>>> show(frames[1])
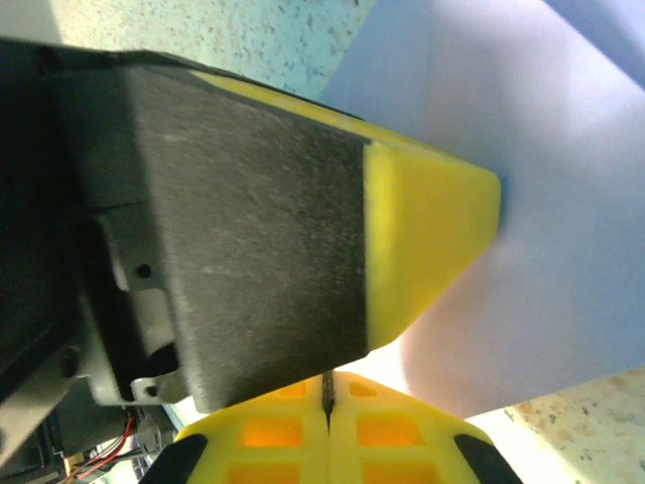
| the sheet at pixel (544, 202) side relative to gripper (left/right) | right |
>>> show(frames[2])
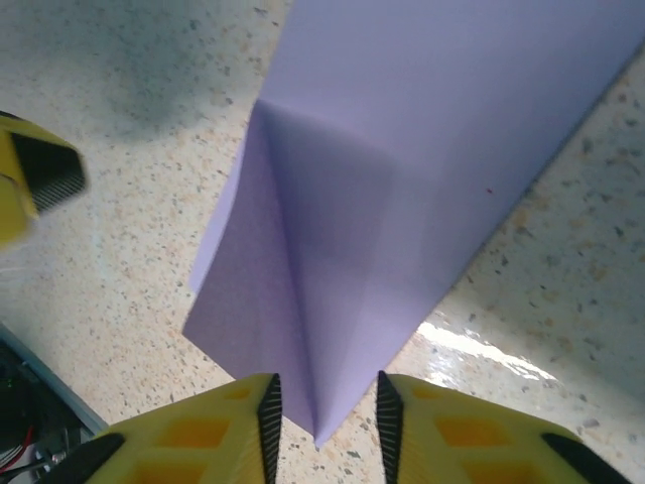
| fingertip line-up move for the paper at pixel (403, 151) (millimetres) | 22 to the right / 45 up |
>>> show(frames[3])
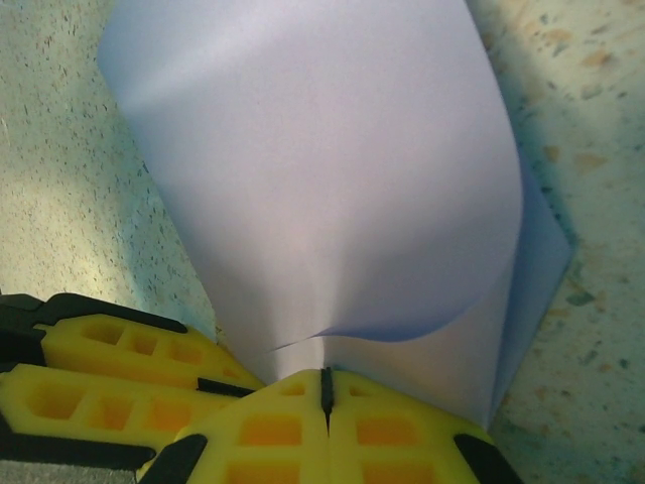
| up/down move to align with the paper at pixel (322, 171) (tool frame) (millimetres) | 50 up |
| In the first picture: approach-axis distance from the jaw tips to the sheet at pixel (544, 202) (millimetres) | 6 |
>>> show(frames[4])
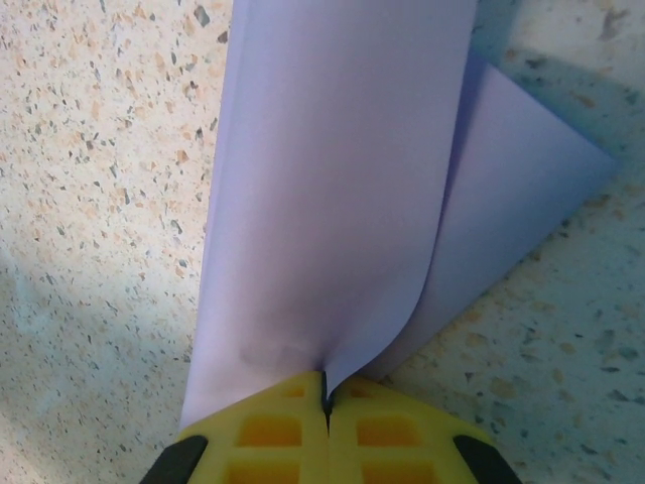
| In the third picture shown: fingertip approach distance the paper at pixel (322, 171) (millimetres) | 11 |
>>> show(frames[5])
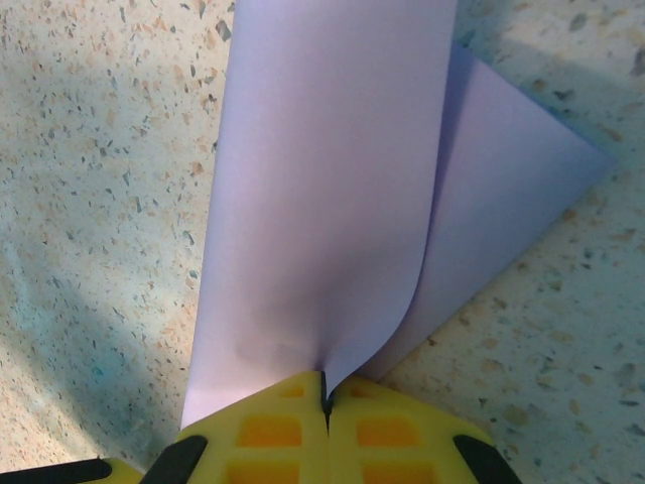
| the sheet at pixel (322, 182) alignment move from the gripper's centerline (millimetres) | 2 to the left / 50 up |
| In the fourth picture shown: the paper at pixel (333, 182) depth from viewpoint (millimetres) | 75 |
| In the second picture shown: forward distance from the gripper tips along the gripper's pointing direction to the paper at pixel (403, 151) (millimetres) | 50 |
